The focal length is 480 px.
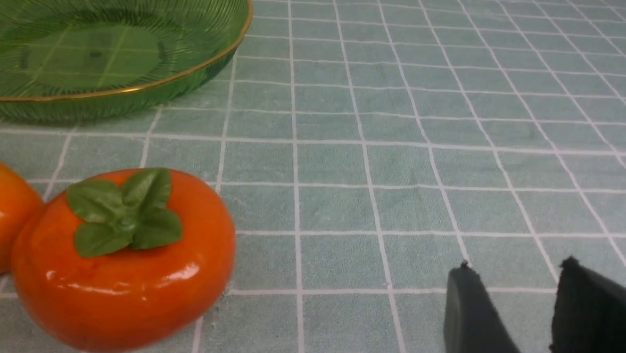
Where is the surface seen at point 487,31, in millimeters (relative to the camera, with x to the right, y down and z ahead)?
(180, -149, 496)

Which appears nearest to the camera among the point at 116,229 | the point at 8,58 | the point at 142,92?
the point at 116,229

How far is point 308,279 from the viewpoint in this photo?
0.827 ft

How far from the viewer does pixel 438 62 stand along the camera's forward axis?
439 millimetres

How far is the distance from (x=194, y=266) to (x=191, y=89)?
187 mm

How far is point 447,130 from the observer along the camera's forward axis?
0.361m

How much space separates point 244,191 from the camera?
11.69 inches

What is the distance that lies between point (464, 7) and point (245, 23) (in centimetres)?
28.5

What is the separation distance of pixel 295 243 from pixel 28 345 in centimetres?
13.2

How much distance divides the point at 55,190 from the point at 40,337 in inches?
3.75

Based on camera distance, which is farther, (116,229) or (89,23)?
(89,23)

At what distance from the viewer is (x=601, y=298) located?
9.6 cm

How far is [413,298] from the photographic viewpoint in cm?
24.8

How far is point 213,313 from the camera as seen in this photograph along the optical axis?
23.4 cm

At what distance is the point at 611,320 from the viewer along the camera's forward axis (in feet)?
0.305

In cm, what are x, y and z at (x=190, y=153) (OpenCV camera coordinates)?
(-8.0, -1.5, 31.9)

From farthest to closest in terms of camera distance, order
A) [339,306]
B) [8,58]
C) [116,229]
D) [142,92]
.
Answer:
[8,58]
[142,92]
[339,306]
[116,229]

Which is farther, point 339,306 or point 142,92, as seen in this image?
point 142,92

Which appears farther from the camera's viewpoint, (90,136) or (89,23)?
(89,23)

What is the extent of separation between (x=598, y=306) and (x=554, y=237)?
210 millimetres

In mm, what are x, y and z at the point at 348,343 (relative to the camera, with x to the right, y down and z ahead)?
(17, 79, 227)

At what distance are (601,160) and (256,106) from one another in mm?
256

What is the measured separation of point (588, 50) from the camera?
48.2 cm
